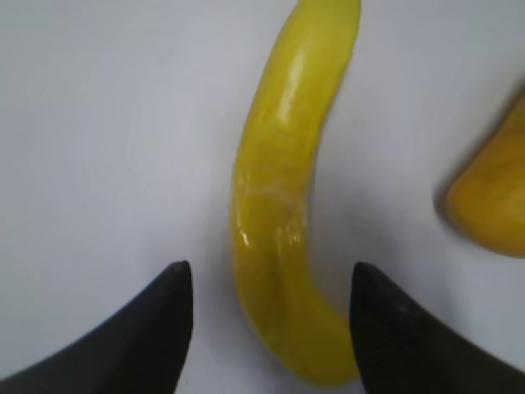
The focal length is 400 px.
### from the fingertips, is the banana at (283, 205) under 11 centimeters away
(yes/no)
Yes

